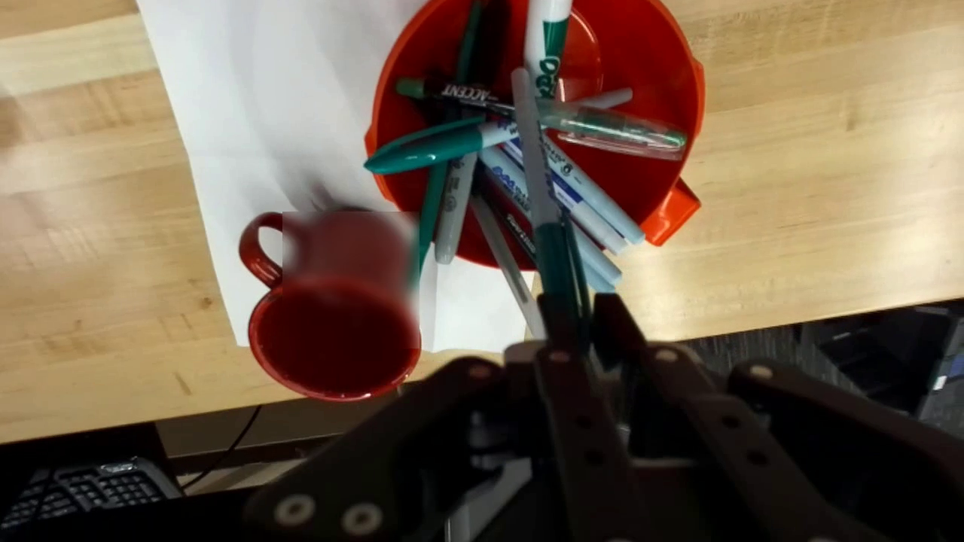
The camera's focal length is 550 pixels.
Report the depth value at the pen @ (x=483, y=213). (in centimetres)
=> 26.8 centimetres or so.
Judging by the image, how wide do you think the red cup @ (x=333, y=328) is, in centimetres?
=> 8.2 centimetres or so.
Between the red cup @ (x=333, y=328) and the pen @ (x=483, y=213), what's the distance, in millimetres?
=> They're about 139 millimetres apart.
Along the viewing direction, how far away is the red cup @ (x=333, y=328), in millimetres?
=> Around 347 millimetres.
